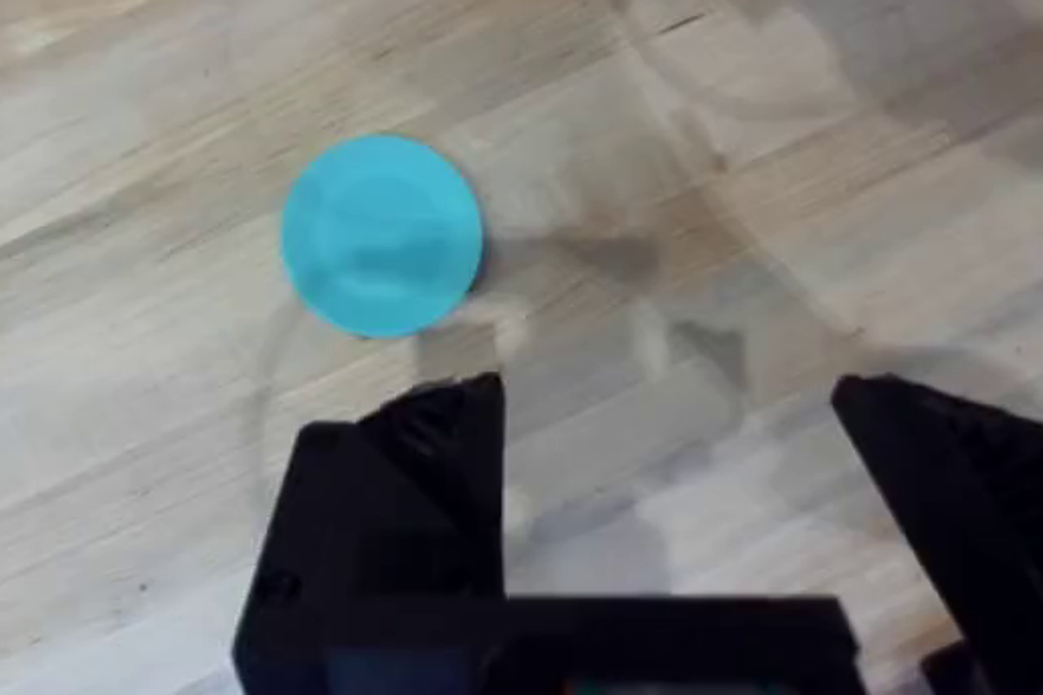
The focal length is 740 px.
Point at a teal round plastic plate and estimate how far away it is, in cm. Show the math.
Position in the image: (381, 223)
Endpoints: (281, 236), (482, 236)
Span in the image = 482 − 281 = 201 px
Actual span ≈ 11.4 cm
Depth = focal length × actual span / span in the image = 740 × 11.4 / 201 = 42.0 cm
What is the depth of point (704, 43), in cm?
43.3
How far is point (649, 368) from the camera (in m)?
0.435
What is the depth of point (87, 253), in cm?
42.2
